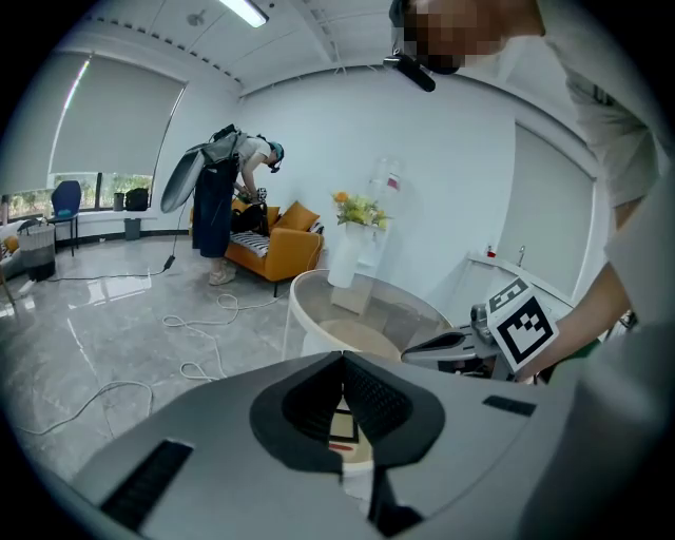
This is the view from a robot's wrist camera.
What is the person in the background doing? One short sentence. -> They are bending over the sofa and handling something there with a gripper-like device.
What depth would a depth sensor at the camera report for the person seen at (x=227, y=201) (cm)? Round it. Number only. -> 92
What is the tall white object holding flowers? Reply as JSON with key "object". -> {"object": "vase"}
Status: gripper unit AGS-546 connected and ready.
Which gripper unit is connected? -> Unit AGS-546
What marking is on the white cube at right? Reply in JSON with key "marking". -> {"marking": "black and white square fiducial code"}
